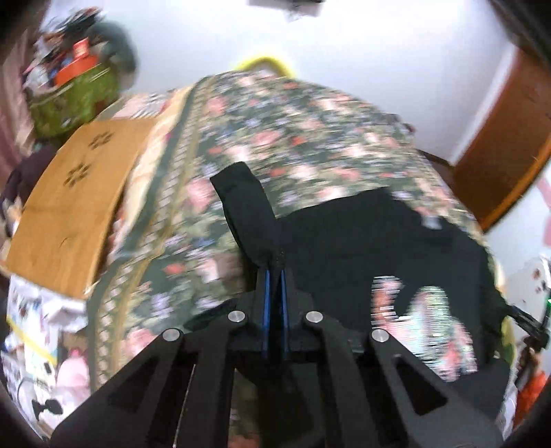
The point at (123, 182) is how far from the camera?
13.4 inches

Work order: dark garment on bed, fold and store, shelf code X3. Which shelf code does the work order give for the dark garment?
The work order gives shelf code X3.

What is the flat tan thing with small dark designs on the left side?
It looks like a tan board or panel decorated with small dark plant-like designs.

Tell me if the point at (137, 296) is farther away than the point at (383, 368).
yes

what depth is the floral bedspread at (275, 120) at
18.7 inches

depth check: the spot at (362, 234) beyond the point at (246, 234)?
yes

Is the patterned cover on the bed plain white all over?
No, it has a floral pattern.

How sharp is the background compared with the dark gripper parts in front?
Blurrier than the gripper

